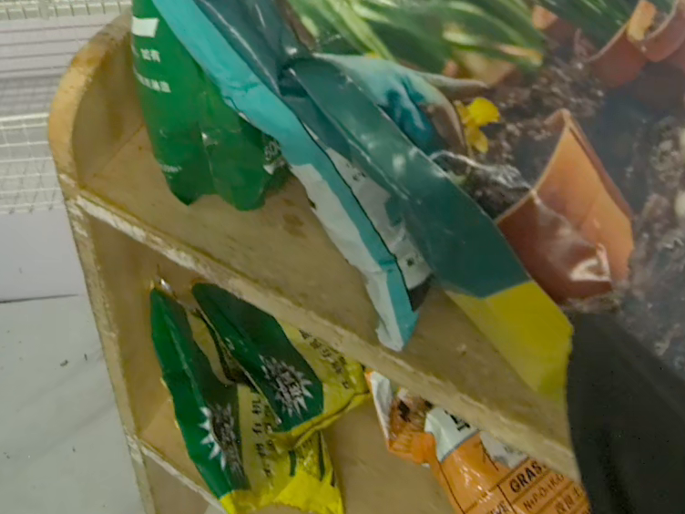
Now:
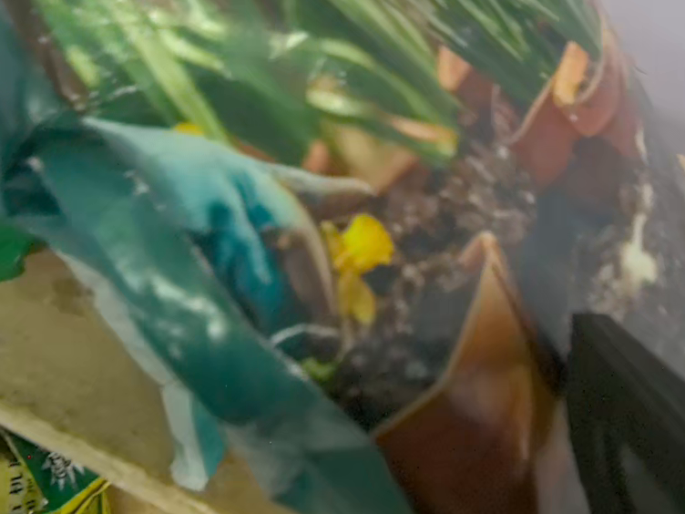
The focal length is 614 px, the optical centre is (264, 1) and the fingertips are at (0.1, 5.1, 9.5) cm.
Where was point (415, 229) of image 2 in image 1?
[514, 106]
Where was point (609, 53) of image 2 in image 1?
[683, 8]
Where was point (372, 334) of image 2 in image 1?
[486, 157]
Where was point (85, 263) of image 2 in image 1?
[321, 127]
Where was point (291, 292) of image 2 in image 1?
[437, 134]
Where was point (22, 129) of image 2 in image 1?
[283, 56]
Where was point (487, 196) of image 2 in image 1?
[565, 89]
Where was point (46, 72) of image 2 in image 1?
[291, 29]
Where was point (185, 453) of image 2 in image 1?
[386, 324]
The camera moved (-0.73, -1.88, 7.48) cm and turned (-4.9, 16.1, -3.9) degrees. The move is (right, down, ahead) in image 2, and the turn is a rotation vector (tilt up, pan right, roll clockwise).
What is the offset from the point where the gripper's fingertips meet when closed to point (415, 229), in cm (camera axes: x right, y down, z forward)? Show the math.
Same point in image 1: (514, 106)
Lens distortion: small
Corrected for the turn = (514, 106) rotated by (4.9, -16.1, 3.9) degrees = (322, 57)
Disparity in y = 57 - 229 = -172 px
Pixels from centre = 57 - 1 = 56 px
Depth = (focal length * move down - pixels from centre * move ahead) / disparity = (614 * (-1.88) - 56 * 7.48) / (-172) = (-1154.32 - 418.88) / (-172) = -1573.2 / (-172) = 9.1 cm
Right of the camera ~ 2.2 cm
Down from the camera ~ 3.2 cm
From the fingertips = (right, down, depth) - fingertips = (2.2, 3.2, 9.1) - (0.1, 5.1, 9.5) = (2.1, -1.9, -0.4) cm
Is that point where the fingertips would close? no
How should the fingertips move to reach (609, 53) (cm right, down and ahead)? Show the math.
Same point in image 1: (683, 8)
Lens distortion: small
Corrected for the turn = (683, 8) rotated by (4.9, -16.1, 3.9) degrees = (467, -23)
Disparity in x = 467 - 609 = -142 px
Pixels from centre = 467 - 264 = 203 px
Depth = (focal length * move right - pixels from centre * move ahead) / disparity = (614 * (-0.73) - 203 * 7.48) / (-142) = (-448.22 - 1518.44) / (-142) = -1966.66 / (-142) = 13.8 cm
Right of the camera = (x - centre x) * depth / focal length = (609 - 264) * 13.8 / 614 = 7.8 cm
Down from the camera = (y - centre y) * depth / focal length = (53 - 1) * 13.8 / 614 = 1.2 cm
From the fingertips = (right, down, depth) - fingertips = (7.8, 1.2, 13.8) - (0.1, 5.1, 9.5) = (7.7, -3.9, 4.3) cm
Is that point where the fingertips would close? no
